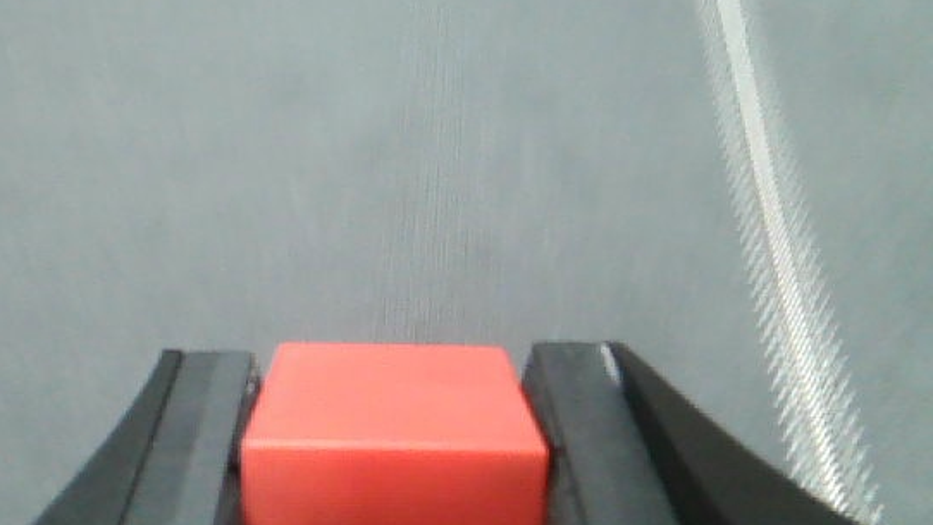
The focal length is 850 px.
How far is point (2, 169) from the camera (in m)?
0.388
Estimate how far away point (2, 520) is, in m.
0.299
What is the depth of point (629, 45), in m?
0.447
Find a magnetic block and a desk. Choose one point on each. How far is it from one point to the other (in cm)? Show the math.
Magnetic block: pixel (391, 479), depth: about 8.9 cm
Desk: pixel (264, 47), depth: about 44.0 cm
Offset in the image plane: about 11.5 cm
Depth offset = 44.0 - 8.9 = 35.1 cm
Straight-line distance = sqrt(offset in the image plane^2 + depth offset^2) = sqrt(11.5^2 + 35.1^2) = 36.9 cm
